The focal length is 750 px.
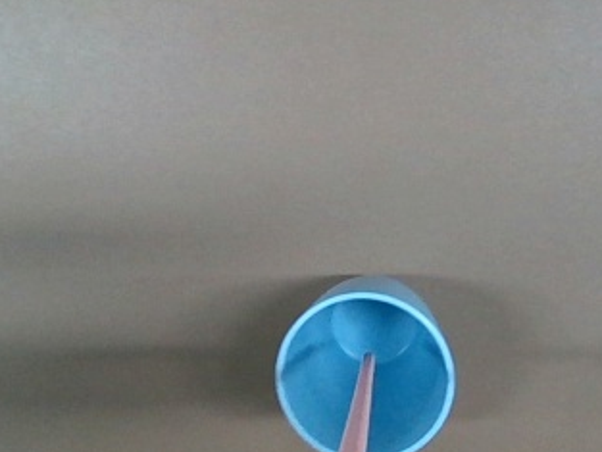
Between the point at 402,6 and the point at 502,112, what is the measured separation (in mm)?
79

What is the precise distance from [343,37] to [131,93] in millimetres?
122

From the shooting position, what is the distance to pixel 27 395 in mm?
460

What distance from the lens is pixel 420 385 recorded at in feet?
1.229

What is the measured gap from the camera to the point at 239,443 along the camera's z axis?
446 millimetres

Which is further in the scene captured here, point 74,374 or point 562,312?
point 74,374

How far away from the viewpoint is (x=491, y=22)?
39.6 cm

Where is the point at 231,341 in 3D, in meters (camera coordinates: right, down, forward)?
(-0.039, 0.067, 0.438)

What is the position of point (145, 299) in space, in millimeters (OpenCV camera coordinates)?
(-89, 42, 442)

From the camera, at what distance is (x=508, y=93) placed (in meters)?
0.399

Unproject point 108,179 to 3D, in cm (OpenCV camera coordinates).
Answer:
(-10.7, -2.6, 43.6)

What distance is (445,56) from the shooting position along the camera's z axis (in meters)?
0.401

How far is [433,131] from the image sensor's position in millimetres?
407

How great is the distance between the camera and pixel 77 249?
0.443 m

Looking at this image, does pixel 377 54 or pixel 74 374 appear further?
pixel 74 374

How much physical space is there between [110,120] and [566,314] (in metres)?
0.280

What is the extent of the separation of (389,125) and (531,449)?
0.206 m

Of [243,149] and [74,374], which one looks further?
[74,374]

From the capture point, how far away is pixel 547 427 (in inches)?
16.53

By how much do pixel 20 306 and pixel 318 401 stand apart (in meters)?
0.194

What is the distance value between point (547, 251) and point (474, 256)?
41 millimetres
